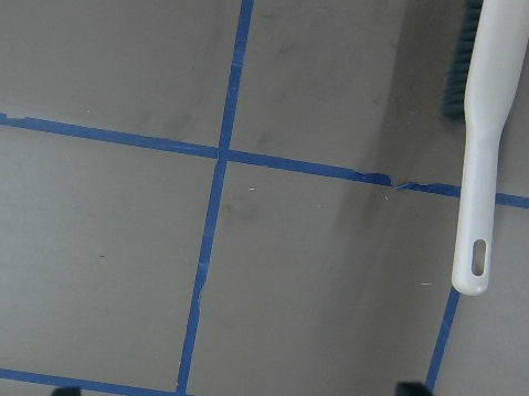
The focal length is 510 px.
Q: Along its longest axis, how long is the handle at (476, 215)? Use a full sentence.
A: Measured end to end, the handle at (476, 215) is approximately 121 millimeters.
